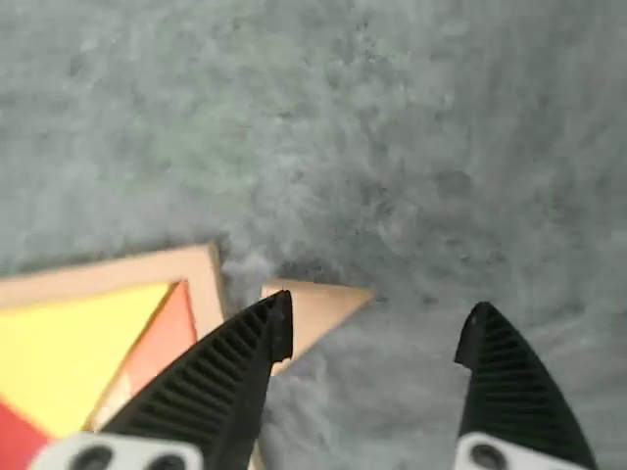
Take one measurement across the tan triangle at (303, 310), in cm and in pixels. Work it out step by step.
Physical size ≈ 2.5 cm
Opposite edges: (277, 278), (323, 334)
Size in the image = √((323 − 277)² + (334 − 278)²) = 72 px
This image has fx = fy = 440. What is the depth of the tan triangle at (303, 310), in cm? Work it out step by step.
Distance from the camera = focal length × physical size / size in the image = 440 × 2.5 / 72 = 15.3 cm
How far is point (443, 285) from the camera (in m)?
0.146
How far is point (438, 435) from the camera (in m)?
0.150
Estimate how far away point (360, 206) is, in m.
0.148
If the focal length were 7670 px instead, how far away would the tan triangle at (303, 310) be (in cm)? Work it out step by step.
Distance from the camera = focal length × physical size / size in the image = 7670 × 2.5 / 72 = 266.3 cm
